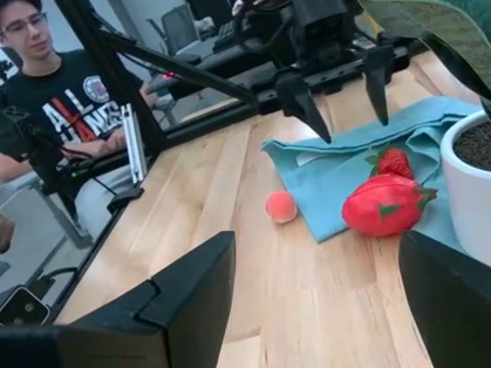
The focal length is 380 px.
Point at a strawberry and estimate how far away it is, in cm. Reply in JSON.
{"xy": [390, 162], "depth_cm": 36.4}
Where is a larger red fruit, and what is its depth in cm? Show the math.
Location: (382, 208)
Opposite edges: (352, 192), (417, 219)
Span in pixels = sqrt((417 - 352)**2 + (219 - 192)**2) = 70 px
Real span ~ 5.4 cm
Distance from the camera = focal length * real span / span in pixels = 380 * 5.4 / 70 = 29.3 cm
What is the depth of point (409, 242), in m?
0.10
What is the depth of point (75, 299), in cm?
42.8
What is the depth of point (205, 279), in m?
0.07
